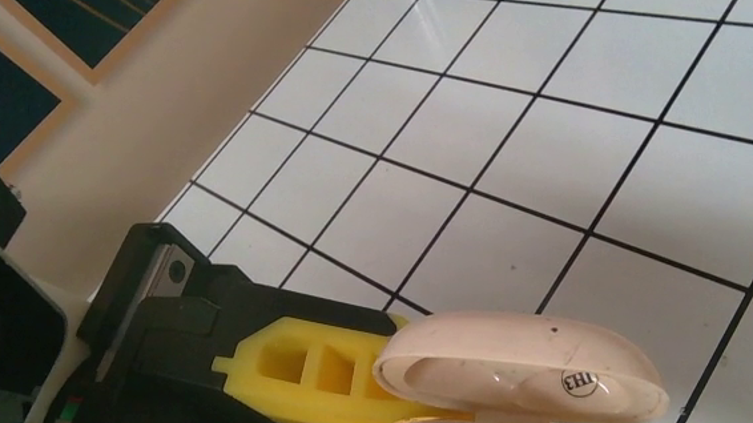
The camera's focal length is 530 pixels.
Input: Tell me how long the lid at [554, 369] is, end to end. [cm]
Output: Approx. 4.9 centimetres.
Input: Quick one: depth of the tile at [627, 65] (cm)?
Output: Approx. 40.3 centimetres.
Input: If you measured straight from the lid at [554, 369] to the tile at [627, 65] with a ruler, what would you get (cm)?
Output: Approx. 38.1 centimetres.
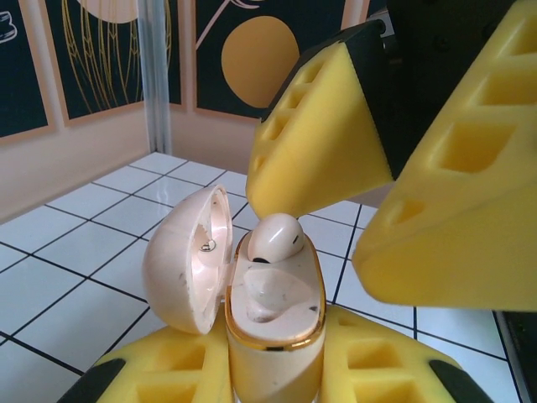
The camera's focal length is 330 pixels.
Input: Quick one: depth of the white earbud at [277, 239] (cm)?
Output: Approx. 8.8 centimetres.
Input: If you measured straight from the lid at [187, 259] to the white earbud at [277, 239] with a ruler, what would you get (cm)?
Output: Approx. 3.1 centimetres.
